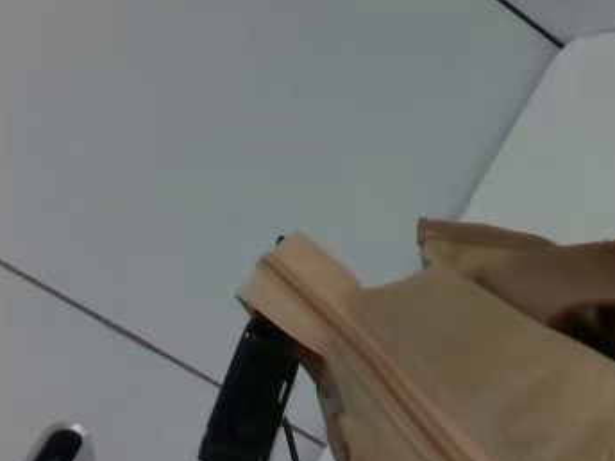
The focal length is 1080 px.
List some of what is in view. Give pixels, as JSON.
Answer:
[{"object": "bag", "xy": [589, 417]}, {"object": "zipper", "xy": [456, 460]}]

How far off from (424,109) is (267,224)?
166 millimetres

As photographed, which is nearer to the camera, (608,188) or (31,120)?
(608,188)

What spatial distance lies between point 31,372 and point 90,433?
0.218ft

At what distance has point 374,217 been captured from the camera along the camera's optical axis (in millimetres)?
904

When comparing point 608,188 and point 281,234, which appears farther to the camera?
point 281,234

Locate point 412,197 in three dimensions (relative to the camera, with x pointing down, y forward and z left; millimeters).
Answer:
(-28, 911, -89)

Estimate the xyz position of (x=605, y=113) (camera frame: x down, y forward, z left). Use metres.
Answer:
(-0.086, 0.784, -0.219)

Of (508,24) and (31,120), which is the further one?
(508,24)

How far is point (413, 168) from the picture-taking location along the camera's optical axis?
2.982ft

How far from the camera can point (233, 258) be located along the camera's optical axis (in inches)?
34.37

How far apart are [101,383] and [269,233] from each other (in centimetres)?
17.4

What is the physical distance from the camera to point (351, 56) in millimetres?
884

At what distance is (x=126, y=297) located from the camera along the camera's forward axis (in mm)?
852

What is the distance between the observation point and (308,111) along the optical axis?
0.879 m

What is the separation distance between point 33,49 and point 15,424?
0.282 m

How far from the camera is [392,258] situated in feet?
2.994

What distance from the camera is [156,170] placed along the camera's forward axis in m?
0.849
